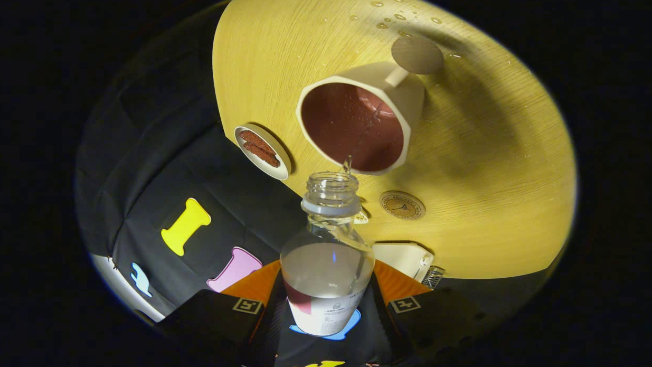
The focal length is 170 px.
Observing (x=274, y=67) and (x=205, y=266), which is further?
(x=205, y=266)

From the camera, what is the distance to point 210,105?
66.5 centimetres

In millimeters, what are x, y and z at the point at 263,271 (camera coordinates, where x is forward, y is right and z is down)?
(106, -46, 74)

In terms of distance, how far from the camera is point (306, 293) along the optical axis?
82 millimetres

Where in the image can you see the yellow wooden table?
[487, 167]

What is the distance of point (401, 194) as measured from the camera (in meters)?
0.294

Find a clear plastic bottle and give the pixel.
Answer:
(326,262)

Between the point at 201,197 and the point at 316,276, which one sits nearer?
the point at 316,276

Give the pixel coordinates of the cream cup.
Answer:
(363, 120)

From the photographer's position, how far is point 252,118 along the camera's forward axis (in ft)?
1.232

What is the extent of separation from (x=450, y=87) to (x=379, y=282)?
0.631 feet

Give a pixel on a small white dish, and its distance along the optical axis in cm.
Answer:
(262, 150), 43.9 cm

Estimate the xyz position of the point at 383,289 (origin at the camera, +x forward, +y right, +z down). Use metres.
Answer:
(0.082, 0.035, 0.073)

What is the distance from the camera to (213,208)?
0.621 metres

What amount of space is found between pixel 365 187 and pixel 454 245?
0.967 feet

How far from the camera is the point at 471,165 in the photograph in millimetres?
154

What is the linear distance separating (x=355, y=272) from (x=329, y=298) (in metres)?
0.024

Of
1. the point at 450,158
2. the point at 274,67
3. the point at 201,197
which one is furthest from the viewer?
the point at 201,197

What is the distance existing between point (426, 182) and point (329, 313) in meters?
0.239

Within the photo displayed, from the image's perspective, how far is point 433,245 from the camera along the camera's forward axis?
14.98 inches

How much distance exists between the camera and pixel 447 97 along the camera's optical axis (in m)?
0.112

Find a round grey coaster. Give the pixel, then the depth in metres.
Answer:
[403, 205], 0.318 metres
